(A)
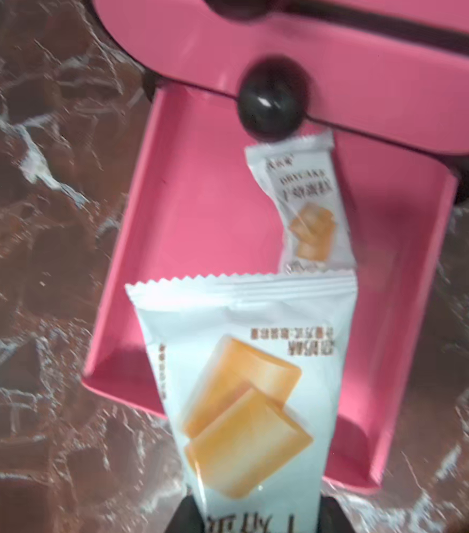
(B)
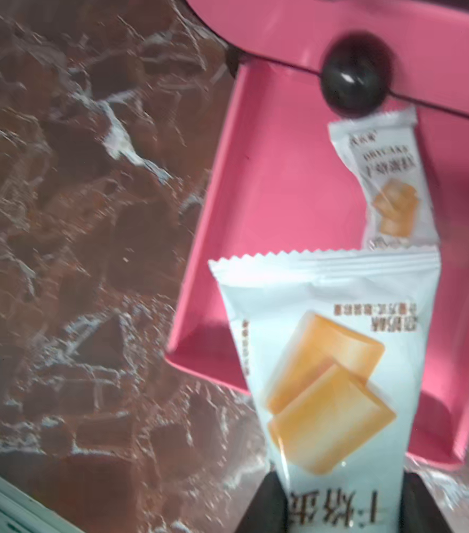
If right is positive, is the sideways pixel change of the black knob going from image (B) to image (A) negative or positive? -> Negative.
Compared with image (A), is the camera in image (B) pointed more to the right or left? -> Left.
